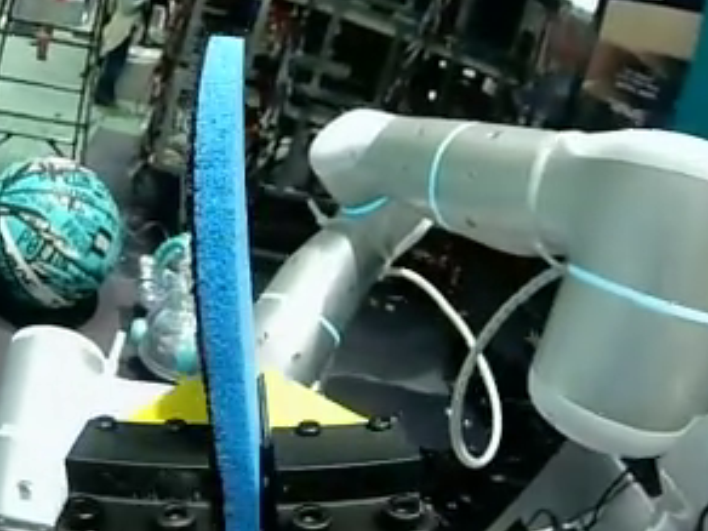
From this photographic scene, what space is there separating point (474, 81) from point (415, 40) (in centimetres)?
44.5

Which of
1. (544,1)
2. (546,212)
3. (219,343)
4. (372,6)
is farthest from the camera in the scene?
(544,1)

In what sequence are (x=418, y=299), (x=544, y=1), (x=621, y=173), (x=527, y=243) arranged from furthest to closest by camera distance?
1. (x=418, y=299)
2. (x=544, y=1)
3. (x=527, y=243)
4. (x=621, y=173)

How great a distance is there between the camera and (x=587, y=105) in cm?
536.5

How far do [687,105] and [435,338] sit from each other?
1.71m

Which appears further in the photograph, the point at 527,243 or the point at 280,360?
the point at 280,360

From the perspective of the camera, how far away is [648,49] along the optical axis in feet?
17.91

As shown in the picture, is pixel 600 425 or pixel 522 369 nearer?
pixel 600 425

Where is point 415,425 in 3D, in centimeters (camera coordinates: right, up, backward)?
(25.8, -63.6, -196.9)

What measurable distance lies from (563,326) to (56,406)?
1.231 feet

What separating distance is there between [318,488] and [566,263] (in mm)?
276

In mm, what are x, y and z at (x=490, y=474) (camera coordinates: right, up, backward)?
(509, -754, -1700)

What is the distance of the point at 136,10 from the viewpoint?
342.2 centimetres

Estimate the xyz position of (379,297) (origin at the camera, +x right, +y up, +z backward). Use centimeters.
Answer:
(14.3, -17.7, -286.5)

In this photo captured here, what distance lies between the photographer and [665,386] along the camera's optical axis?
0.807ft

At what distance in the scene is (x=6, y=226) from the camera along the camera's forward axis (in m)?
0.57

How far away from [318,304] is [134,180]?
7.682 feet

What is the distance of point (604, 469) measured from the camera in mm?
972

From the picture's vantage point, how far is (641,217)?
0.799ft

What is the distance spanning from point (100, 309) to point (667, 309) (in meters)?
0.79

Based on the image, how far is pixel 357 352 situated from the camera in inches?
90.60

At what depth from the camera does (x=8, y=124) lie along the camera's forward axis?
2.67 m

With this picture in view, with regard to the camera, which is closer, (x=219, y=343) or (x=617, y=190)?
(x=219, y=343)
